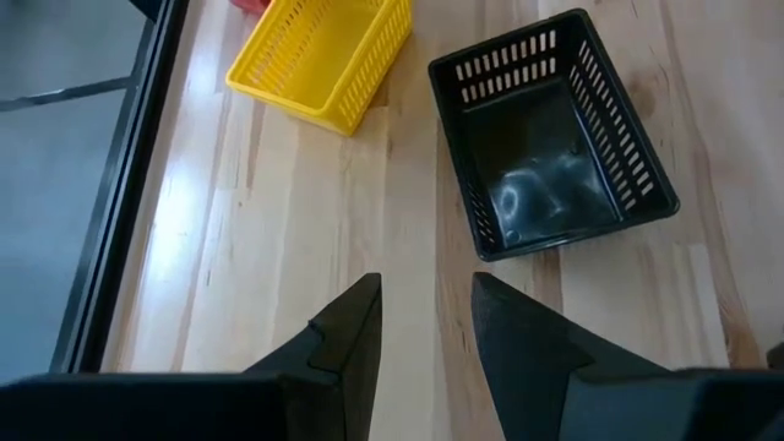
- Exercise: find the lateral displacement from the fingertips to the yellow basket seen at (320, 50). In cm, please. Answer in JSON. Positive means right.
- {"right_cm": -8.8}
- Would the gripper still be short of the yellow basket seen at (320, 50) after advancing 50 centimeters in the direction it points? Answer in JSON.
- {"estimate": false}
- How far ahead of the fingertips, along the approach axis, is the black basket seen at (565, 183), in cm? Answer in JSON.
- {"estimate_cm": 18.9}
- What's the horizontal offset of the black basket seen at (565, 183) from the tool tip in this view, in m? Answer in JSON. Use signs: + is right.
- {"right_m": 0.115}
